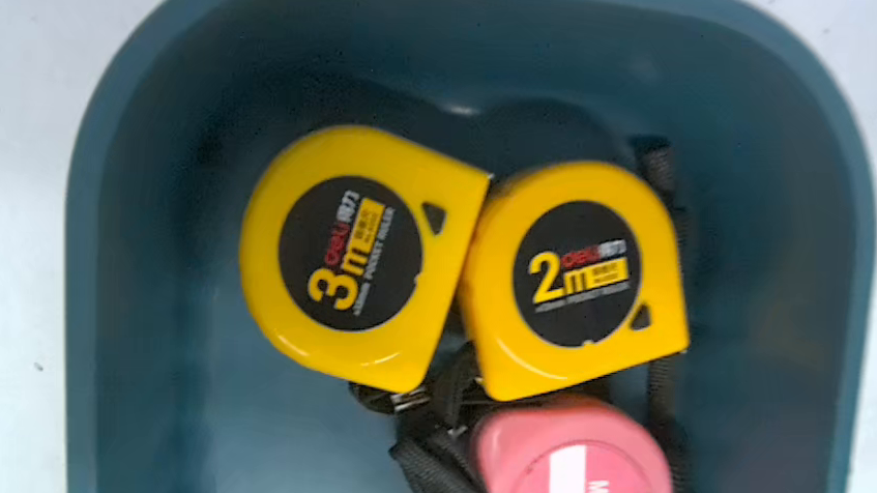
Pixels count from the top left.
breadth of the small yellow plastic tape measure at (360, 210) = 5.1 cm
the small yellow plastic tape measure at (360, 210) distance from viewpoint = 16.0 cm
